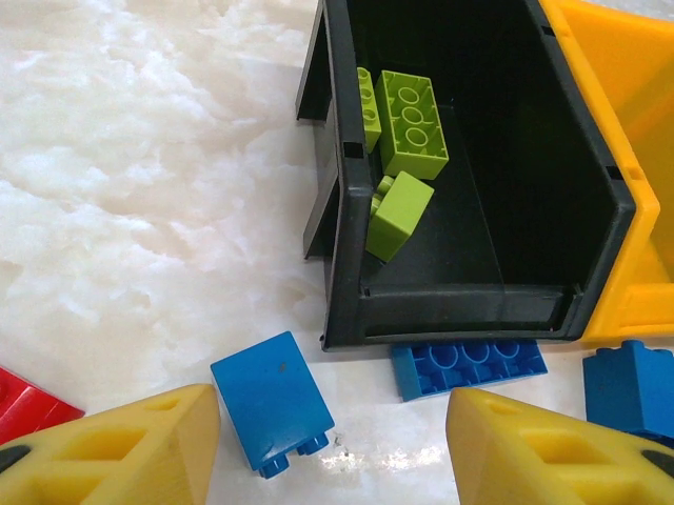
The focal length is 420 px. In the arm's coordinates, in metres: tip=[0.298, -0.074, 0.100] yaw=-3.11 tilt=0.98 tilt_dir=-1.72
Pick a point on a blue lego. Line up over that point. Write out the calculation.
Blue lego: pixel (277, 409)
Going straight down, the gripper lands at: (291, 432)
Offset right in the image ≈ -0.006 m
Offset up in the image ≈ 0.007 m
Image right, in the arm's axes = (cos(yaw), sin(yaw)) = (cos(-3.11), sin(-3.11)) = (-1.000, -0.032)
Image up, in the arm's axes = (-sin(yaw), cos(yaw)) = (0.032, -1.000)
Move = offset right × image right + offset up × image up = -0.006 × (-1.000, -0.032) + 0.007 × (0.032, -1.000) = (0.006, -0.007) m
Goal = tip + move = (0.298, -0.074) + (0.006, -0.007) = (0.304, -0.081) m
Distance to move = √(0.006² + (-0.007)²) = 0.009 m
Already lined up (within 0.02 m)? 0.009 < 0.02, so yes
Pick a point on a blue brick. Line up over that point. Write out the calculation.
Blue brick: pixel (427, 368)
Going straight down, the gripper lands at: (291, 432)
Offset right in the image ≈ 0.060 m
Offset up in the image ≈ 0.029 m
Image right, in the arm's axes = (cos(yaw), sin(yaw)) = (cos(-3.11), sin(-3.11)) = (-1.000, -0.032)
Image up, in the arm's axes = (-sin(yaw), cos(yaw)) = (0.032, -1.000)
Move = offset right × image right + offset up × image up = 0.060 × (-1.000, -0.032) + 0.029 × (0.032, -1.000) = (-0.059, -0.031) m
Goal = tip + move = (0.298, -0.074) + (-0.059, -0.031) = (0.239, -0.105) m
Distance to move = √((-0.059)² + (-0.031)²) = 0.067 m
Already lined up (within 0.02 m)? 0.067 ≥ 0.02, so no
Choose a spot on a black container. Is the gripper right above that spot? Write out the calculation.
Black container: pixel (509, 255)
Going straight down, the gripper lands at: (291, 432)
Offset right in the image ≈ 0.116 m
Offset up in the image ≈ 0.093 m
Image right, in the arm's axes = (cos(yaw), sin(yaw)) = (cos(-3.11), sin(-3.11)) = (-1.000, -0.032)
Image up, in the arm's axes = (-sin(yaw), cos(yaw)) = (0.032, -1.000)
Move = offset right × image right + offset up × image up = 0.116 × (-1.000, -0.032) + 0.093 × (0.032, -1.000) = (-0.113, -0.097) m
Goal = tip + move = (0.298, -0.074) + (-0.113, -0.097) = (0.185, -0.171) m
Distance to move = √((-0.113)² + (-0.097)²) = 0.149 m
Lined up (within 0.02 m)? 0.149 ≥ 0.02, so no
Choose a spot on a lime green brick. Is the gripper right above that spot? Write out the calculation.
Lime green brick: pixel (413, 146)
Going straight down, the gripper lands at: (291, 432)
Offset right in the image ≈ 0.059 m
Offset up in the image ≈ 0.143 m
Image right, in the arm's axes = (cos(yaw), sin(yaw)) = (cos(-3.11), sin(-3.11)) = (-1.000, -0.032)
Image up, in the arm's axes = (-sin(yaw), cos(yaw)) = (0.032, -1.000)
Move = offset right × image right + offset up × image up = 0.059 × (-1.000, -0.032) + 0.143 × (0.032, -1.000) = (-0.054, -0.145) m
Goal = tip + move = (0.298, -0.074) + (-0.054, -0.145) = (0.244, -0.219) m
Distance to move = √((-0.054)² + (-0.145)²) = 0.155 m
Lined up (within 0.02 m)? 0.155 ≥ 0.02, so no
